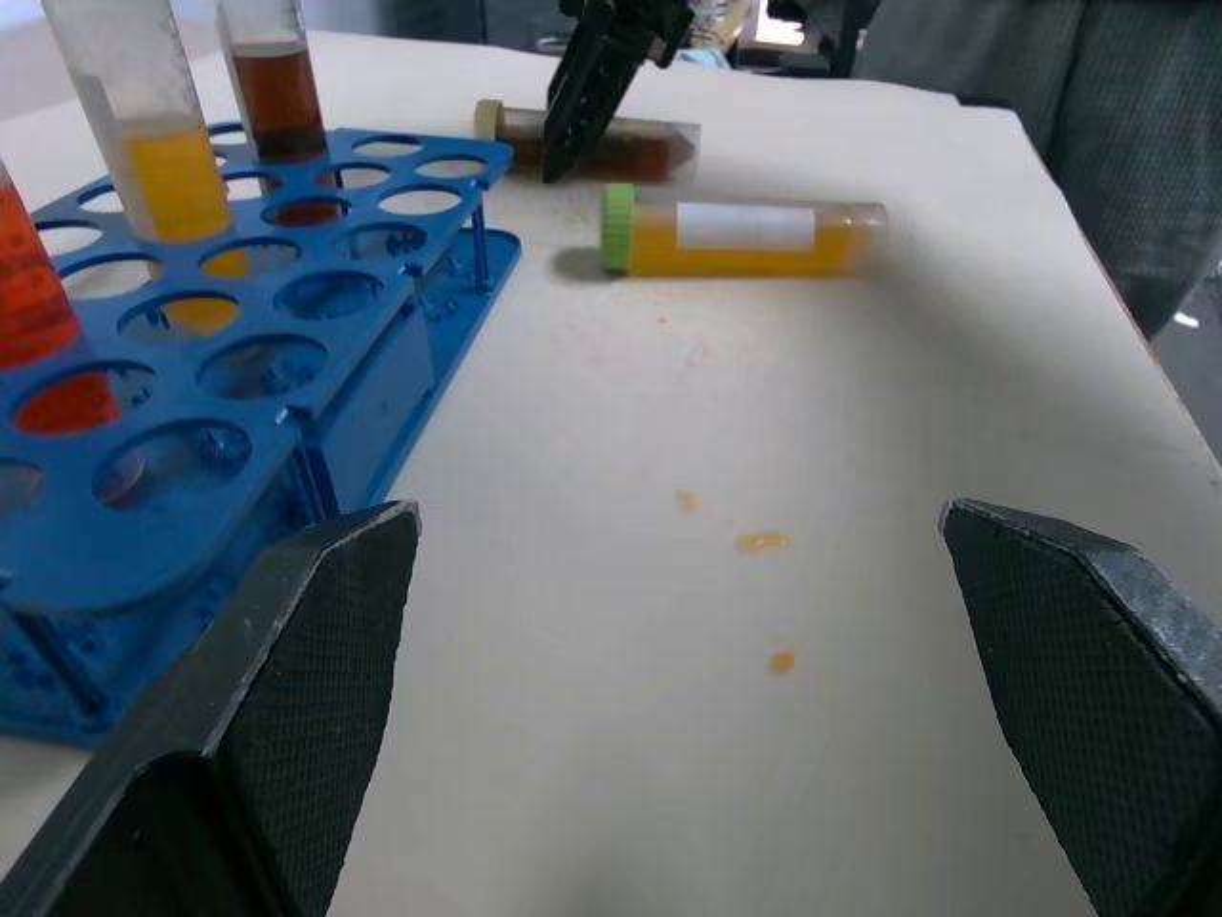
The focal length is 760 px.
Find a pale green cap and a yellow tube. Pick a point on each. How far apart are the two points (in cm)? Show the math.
Pale green cap: pixel (617, 195), depth ~ 30.2 cm
Yellow tube: pixel (673, 237), depth ~ 30.7 cm
Difference across the image ~ 2.7 cm
Depth difference = 30.7 - 30.2 = 0.5 cm
Straight-line distance = sqrt(difference across the image**2 + depth difference**2) = sqrt(2.7**2 + 0.5**2) = 2.7 cm
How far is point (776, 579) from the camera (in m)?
0.187
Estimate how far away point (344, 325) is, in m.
0.188
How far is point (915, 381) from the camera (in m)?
0.260
